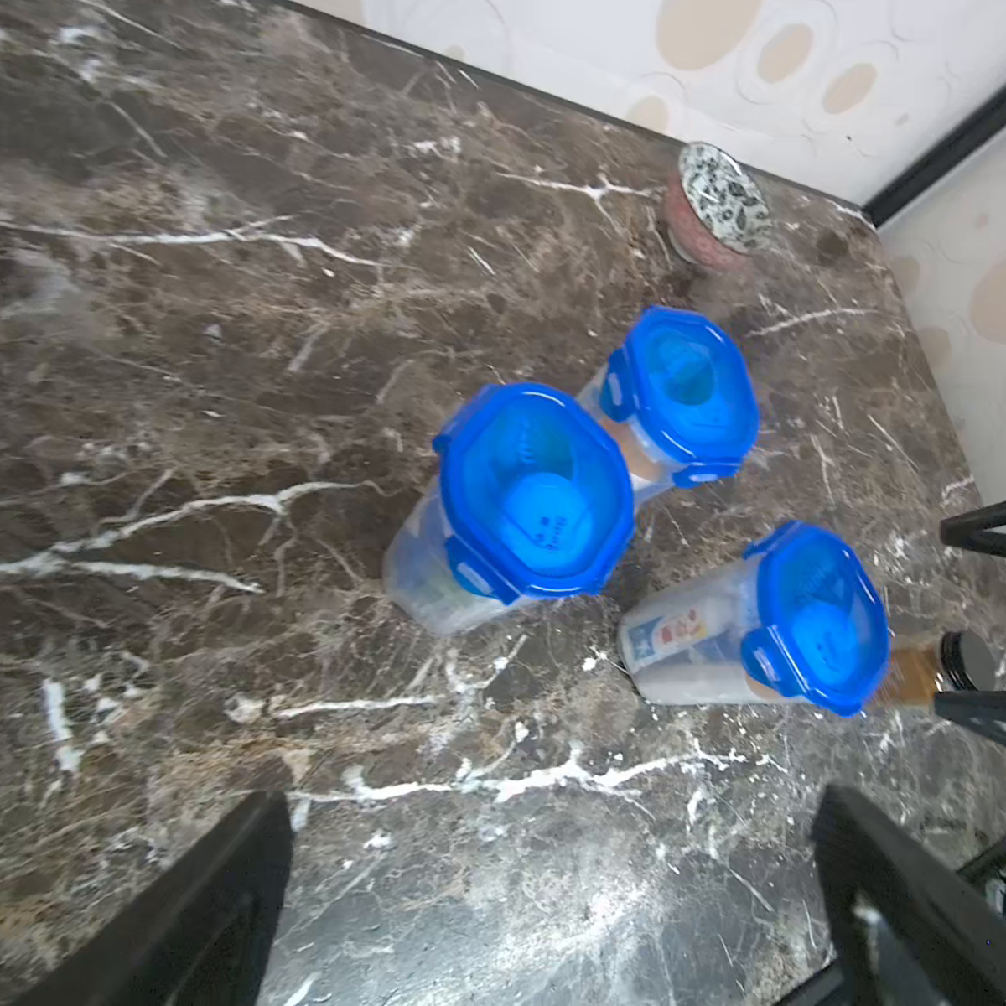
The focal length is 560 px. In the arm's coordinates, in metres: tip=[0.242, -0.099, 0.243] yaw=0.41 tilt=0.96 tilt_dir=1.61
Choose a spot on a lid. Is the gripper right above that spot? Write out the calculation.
Lid: pixel (534, 469)
Spot straight below the gripper: (341, 779)
Offset right in the picture ~ 0.039 m
Offset up in the picture ~ 0.110 m
Picture right, in the arm's axes = (cos(yaw), sin(yaw)) = (cos(0.41), sin(0.41)) = (0.917, 0.399)
Picture up, in the arm's axes = (-sin(yaw), cos(yaw)) = (-0.399, 0.917)
Move = offset right * picture right + offset up * picture up = 0.039 * (0.917, 0.399) + 0.110 * (-0.399, 0.917) = (-0.008, 0.116) m
Target = tip + move = (0.242, -0.099) + (-0.008, 0.116) = (0.234, 0.017) m
Distance to move = sqrt((-0.008)**2 + 0.116**2) = 0.116 m
Lined up (within 0.02 m)? 0.116 >= 0.02, so no
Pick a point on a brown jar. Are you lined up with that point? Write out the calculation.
Brown jar: pixel (953, 661)
Spot straight below the gripper: (341, 779)
Offset right in the picture ~ 0.389 m
Offset up in the picture ~ 0.065 m
Picture right, in the arm's axes = (cos(yaw), sin(yaw)) = (cos(0.41), sin(0.41)) = (0.917, 0.399)
Picture up, in the arm's axes = (-sin(yaw), cos(yaw)) = (-0.399, 0.917)
Move = offset right * picture right + offset up * picture up = 0.389 * (0.917, 0.399) + 0.065 * (-0.399, 0.917) = (0.331, 0.215) m
Target = tip + move = (0.242, -0.099) + (0.331, 0.215) = (0.573, 0.116) m
Distance to move = sqrt(0.331**2 + 0.215**2) = 0.395 m
Lined up (within 0.02 m)? 0.395 >= 0.02, so no
